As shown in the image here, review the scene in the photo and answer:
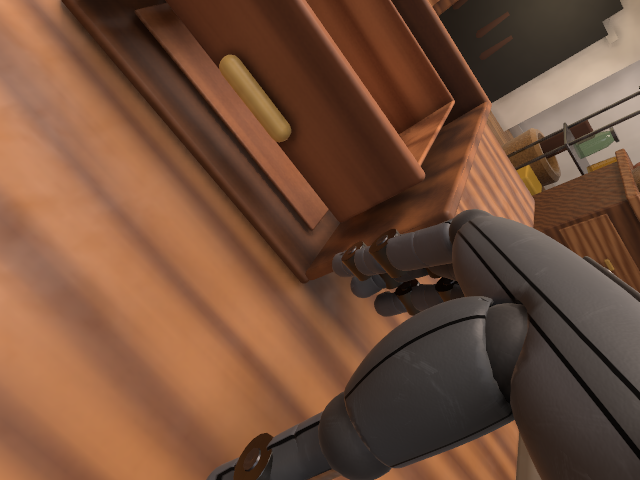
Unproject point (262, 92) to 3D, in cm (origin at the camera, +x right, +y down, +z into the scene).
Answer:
(-3.2, -8.1, 22.8)

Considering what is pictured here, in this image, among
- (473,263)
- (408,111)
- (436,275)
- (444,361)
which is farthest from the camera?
(408,111)

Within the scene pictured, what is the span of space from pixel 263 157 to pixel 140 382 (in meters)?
0.158

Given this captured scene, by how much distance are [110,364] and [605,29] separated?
4013 mm

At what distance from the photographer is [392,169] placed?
0.228 metres

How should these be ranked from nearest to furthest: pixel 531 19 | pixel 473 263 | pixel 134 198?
pixel 473 263 → pixel 134 198 → pixel 531 19

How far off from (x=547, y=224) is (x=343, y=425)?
8.669 feet

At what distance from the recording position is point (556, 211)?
2427 millimetres

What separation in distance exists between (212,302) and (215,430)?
2.59 inches

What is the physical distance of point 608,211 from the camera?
7.101 ft

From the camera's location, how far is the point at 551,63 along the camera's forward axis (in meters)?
3.353

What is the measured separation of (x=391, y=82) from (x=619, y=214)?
2354 mm

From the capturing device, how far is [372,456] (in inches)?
3.34

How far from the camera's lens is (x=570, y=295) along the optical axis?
0.071 meters

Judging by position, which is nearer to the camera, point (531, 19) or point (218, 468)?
point (218, 468)

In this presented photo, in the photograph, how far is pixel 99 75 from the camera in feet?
0.761

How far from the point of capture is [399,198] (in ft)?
0.889

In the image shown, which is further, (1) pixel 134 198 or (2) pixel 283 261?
(2) pixel 283 261

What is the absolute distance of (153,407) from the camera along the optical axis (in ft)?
0.628

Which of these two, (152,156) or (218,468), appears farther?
(152,156)

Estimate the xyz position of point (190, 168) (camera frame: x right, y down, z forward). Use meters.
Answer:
(-0.079, -0.044, 0.253)

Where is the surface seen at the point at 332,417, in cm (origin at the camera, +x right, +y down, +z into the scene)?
(0.3, 3.9, 9.1)

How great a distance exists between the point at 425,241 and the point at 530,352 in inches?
2.53
